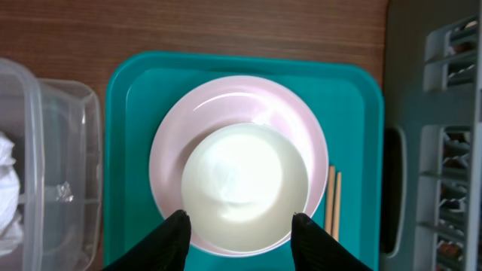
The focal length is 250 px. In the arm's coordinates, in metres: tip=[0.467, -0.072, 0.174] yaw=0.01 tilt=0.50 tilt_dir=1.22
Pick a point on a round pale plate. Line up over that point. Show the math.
Round pale plate: at (235, 100)
Going straight down, the gripper lands at: (211, 168)
Gap right in the picture ≈ 0.025 m
Gap up in the picture ≈ 0.072 m
Picture right, in the arm's axes = (cos(yaw), sin(yaw)) = (cos(0.01), sin(0.01)) = (1.000, 0.010)
Picture up, in the arm's axes = (-sin(yaw), cos(yaw)) = (-0.010, 1.000)
Move = gap right · picture right + gap up · picture up = 0.025 · (1.000, 0.010) + 0.072 · (-0.010, 1.000) = (0.024, 0.072) m
Goal = tip + move = (0.467, -0.072) + (0.024, 0.072) = (0.491, 0.000) m
Distance to move = √(0.024² + 0.072²) = 0.076 m
Lined up before moving (within 0.02 m)? 0.076 ≥ 0.02, so no
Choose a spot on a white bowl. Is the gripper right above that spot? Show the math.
White bowl: at (245, 185)
Going straight down, the gripper lands at: (211, 168)
Gap right in the picture ≈ 0.037 m
Gap up in the picture ≈ -0.019 m
Picture right, in the arm's axes = (cos(yaw), sin(yaw)) = (cos(0.01), sin(0.01)) = (1.000, 0.010)
Picture up, in the arm's axes = (-sin(yaw), cos(yaw)) = (-0.010, 1.000)
Move = gap right · picture right + gap up · picture up = 0.037 · (1.000, 0.010) + (-0.019) · (-0.010, 1.000) = (0.037, -0.019) m
Goal = tip + move = (0.467, -0.072) + (0.037, -0.019) = (0.504, -0.091) m
Distance to move = √(0.037² + (-0.019)²) = 0.042 m
Lined up (within 0.02 m)? 0.042 ≥ 0.02, so no
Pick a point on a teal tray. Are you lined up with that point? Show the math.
Teal tray: at (158, 75)
Going straight down, the gripper lands at: (211, 168)
Gap right in the picture ≈ -0.055 m
Gap up in the picture ≈ 0.097 m
Picture right, in the arm's axes = (cos(yaw), sin(yaw)) = (cos(0.01), sin(0.01)) = (1.000, 0.010)
Picture up, in the arm's axes = (-sin(yaw), cos(yaw)) = (-0.010, 1.000)
Move = gap right · picture right + gap up · picture up = -0.055 · (1.000, 0.010) + 0.097 · (-0.010, 1.000) = (-0.056, 0.096) m
Goal = tip + move = (0.467, -0.072) + (-0.056, 0.096) = (0.411, 0.024) m
Distance to move = √((-0.056)² + 0.096²) = 0.111 m
Lined up (within 0.02 m)? 0.111 ≥ 0.02, so no
